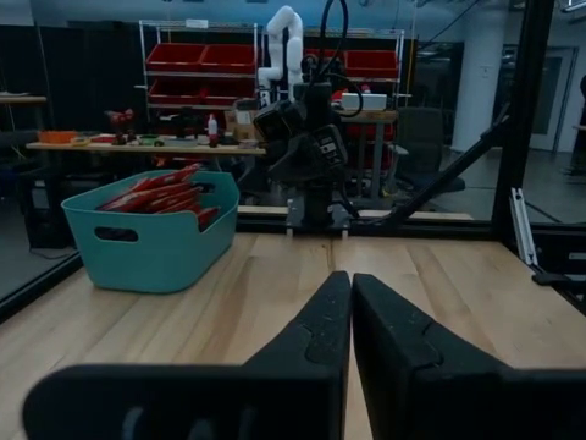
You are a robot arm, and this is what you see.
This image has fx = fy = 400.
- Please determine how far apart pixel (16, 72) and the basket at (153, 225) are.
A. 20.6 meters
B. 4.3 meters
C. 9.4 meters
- B
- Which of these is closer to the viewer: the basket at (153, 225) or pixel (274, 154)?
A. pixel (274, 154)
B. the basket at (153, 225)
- B
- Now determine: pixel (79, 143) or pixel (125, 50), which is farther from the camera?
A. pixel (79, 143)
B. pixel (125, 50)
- B
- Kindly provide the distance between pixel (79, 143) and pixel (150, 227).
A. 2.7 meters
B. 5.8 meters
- A
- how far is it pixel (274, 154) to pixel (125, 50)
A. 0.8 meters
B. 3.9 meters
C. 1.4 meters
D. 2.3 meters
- B
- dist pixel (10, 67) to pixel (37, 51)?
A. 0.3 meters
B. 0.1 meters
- A
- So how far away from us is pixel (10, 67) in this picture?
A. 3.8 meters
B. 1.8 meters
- A
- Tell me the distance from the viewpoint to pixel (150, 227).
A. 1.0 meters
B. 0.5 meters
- B
